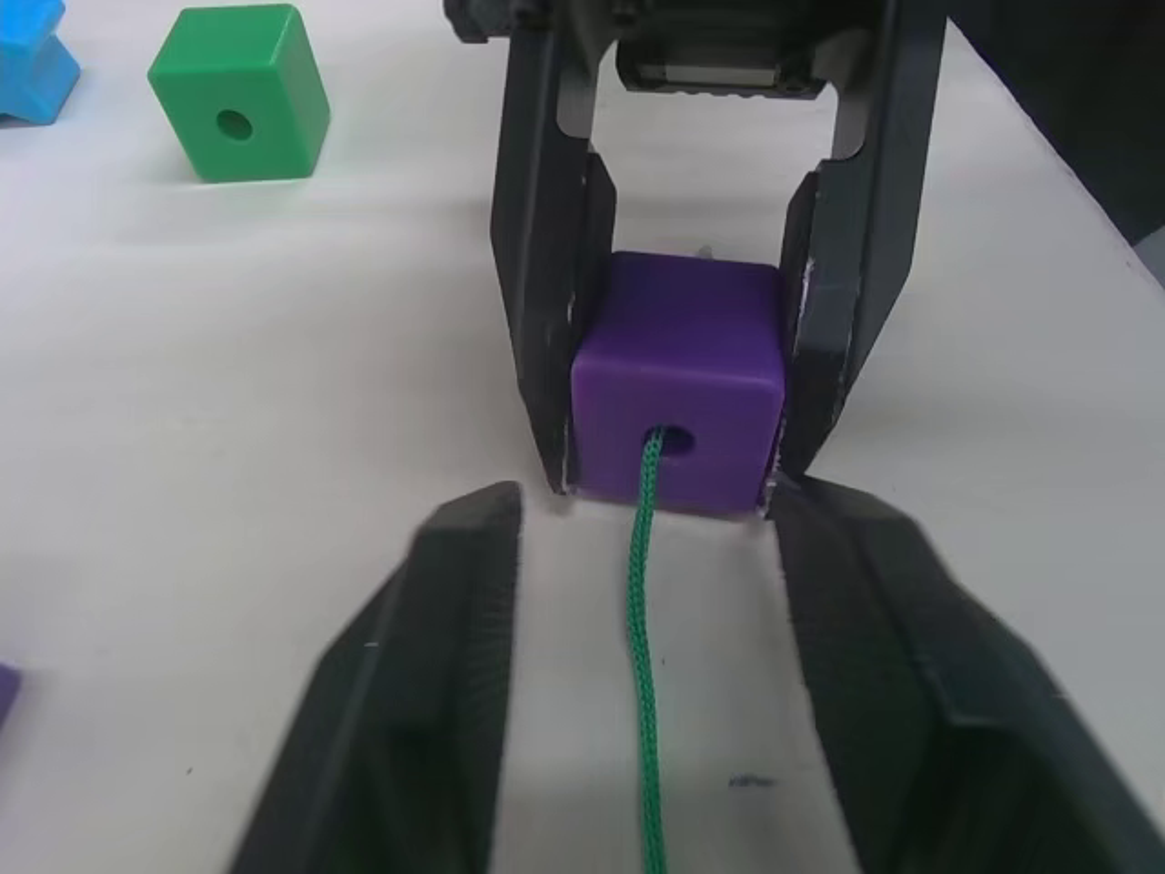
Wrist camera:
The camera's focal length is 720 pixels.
Which half of the frame is the worse place to drop a tool that must not touch the blue block at (39, 68), right or left? Left.
Where would you grab the blue block at (39, 68), its left or right side, to pull it out toward the nearest side edge of the image? Left.
